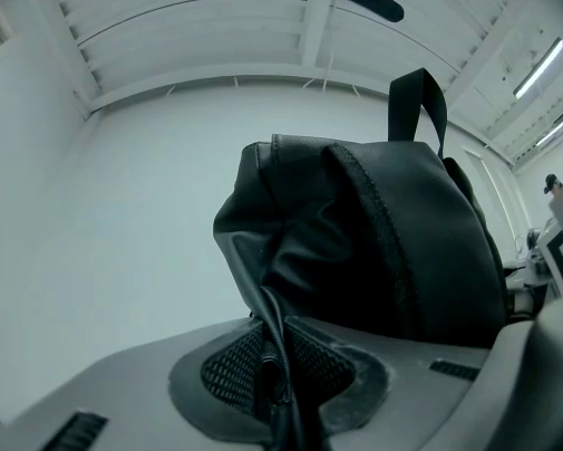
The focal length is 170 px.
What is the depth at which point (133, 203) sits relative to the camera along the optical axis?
637mm

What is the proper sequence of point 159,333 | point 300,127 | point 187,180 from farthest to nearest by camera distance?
point 300,127 > point 187,180 > point 159,333

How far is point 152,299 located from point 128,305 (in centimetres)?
11.4

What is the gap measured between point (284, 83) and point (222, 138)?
0.905m

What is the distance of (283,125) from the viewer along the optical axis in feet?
3.202

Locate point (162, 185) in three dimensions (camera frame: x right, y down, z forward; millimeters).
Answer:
(-574, -200, 700)

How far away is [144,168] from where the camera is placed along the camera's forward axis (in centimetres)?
72.7

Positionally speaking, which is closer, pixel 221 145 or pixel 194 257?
pixel 194 257

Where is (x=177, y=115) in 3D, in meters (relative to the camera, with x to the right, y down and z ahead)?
(-0.696, -0.767, 0.930)

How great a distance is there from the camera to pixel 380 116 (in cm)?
123.2

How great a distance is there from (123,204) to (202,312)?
0.647 metres

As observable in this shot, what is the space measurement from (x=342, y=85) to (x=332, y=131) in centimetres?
87.8

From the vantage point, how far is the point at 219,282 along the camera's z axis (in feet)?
1.894

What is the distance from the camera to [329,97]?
3.980 feet

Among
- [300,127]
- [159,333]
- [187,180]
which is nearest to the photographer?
[159,333]

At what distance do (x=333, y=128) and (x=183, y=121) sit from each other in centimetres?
98.9

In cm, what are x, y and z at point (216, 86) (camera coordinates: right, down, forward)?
(-51.2, -115.1, 111.5)

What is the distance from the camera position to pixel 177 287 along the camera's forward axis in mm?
542

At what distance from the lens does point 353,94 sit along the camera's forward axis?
1326 millimetres

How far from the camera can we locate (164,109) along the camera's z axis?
952 millimetres

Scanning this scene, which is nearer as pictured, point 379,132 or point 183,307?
point 183,307

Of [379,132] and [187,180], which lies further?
[379,132]

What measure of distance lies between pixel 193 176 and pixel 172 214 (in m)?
0.217
